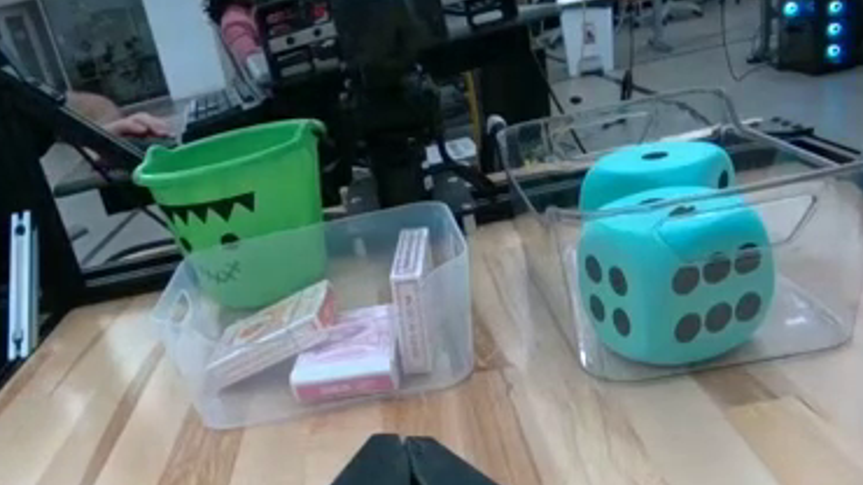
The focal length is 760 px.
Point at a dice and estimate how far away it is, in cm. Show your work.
Position in the image: (672, 259)
Endpoints: (665, 190), (687, 361)
Span in the image = √((687 − 665)² + (361 − 190)²) = 172 px
Real span ≈ 9.6 cm
Depth = focal length × real span / span in the image = 760 × 9.6 / 172 = 42.4 cm
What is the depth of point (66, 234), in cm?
78.2
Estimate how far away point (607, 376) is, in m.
0.444
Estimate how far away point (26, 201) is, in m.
0.754
